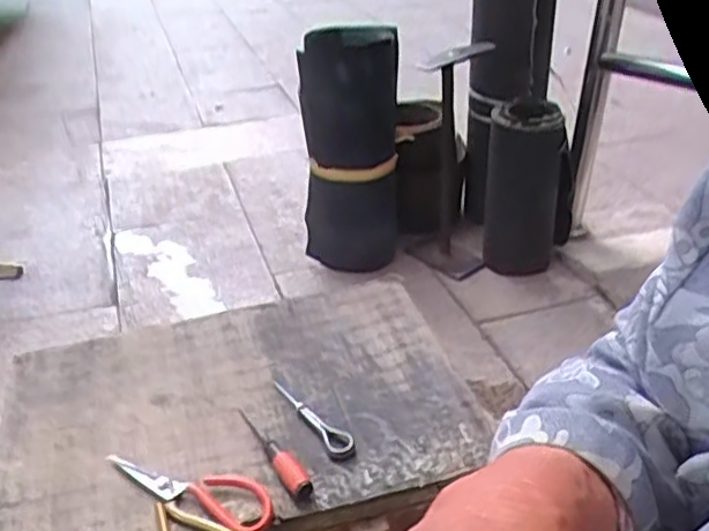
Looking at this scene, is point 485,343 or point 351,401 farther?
point 485,343

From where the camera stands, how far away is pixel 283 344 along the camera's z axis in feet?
2.91

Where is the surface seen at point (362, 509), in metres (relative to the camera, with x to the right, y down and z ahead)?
(0.007, 0.228, 0.686)

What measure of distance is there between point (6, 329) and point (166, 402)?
552 millimetres

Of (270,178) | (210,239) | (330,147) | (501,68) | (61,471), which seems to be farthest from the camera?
(270,178)

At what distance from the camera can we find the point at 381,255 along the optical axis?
4.419 feet

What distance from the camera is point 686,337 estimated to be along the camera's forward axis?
0.899 feet

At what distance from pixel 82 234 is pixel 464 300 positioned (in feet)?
2.42

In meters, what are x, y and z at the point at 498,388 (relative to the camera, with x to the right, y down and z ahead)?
(0.214, 0.183, 1.090)

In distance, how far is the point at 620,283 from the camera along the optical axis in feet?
4.22

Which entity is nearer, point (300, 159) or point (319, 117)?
point (319, 117)

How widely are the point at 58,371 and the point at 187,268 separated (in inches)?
19.68

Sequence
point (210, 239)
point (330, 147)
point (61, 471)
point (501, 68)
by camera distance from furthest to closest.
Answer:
1. point (210, 239)
2. point (501, 68)
3. point (330, 147)
4. point (61, 471)

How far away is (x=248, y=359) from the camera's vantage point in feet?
2.83

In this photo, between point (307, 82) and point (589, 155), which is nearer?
point (307, 82)

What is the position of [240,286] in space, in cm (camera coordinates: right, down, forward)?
(-20.1, 3.8, 129.2)

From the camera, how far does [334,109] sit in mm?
1130

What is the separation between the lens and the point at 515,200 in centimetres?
127.7

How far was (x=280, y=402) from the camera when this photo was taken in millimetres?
803

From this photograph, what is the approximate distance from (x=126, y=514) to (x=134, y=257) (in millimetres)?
738

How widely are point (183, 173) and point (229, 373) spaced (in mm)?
816

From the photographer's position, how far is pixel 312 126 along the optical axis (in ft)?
3.79

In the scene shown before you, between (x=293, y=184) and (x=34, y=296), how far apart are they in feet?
1.79
